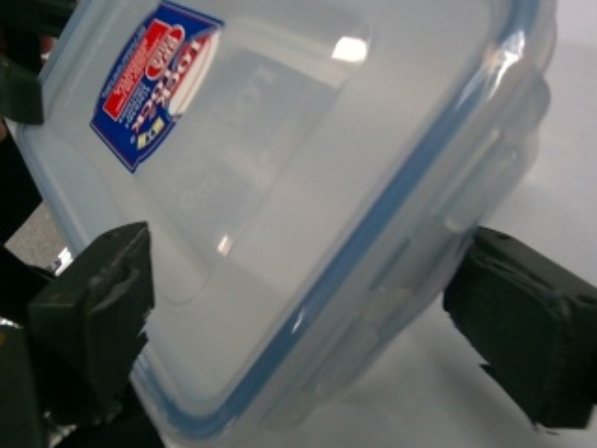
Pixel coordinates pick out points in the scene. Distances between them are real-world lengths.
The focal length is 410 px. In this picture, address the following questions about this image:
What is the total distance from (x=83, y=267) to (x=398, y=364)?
107 millimetres

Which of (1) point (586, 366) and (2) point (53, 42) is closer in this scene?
(1) point (586, 366)

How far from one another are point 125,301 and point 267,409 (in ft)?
0.136

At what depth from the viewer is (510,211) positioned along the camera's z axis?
0.145m

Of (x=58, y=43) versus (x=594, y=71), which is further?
(x=58, y=43)

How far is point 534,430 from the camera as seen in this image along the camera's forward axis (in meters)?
0.117

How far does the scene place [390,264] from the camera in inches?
3.30

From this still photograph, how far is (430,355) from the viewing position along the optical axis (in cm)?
13.6

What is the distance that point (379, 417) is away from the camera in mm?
135

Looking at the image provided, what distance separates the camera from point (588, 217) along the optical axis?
13.5cm

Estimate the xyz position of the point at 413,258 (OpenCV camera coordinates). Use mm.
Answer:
(24, 7, 88)

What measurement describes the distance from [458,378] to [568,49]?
0.128 meters

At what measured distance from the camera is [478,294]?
0.290ft

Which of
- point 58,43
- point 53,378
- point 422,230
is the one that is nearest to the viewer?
point 53,378

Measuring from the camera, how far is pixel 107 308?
0.218 feet

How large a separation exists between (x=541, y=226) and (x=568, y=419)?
0.079m

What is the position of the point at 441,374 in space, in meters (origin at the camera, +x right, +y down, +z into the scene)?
(0.045, 0.048, 0.133)
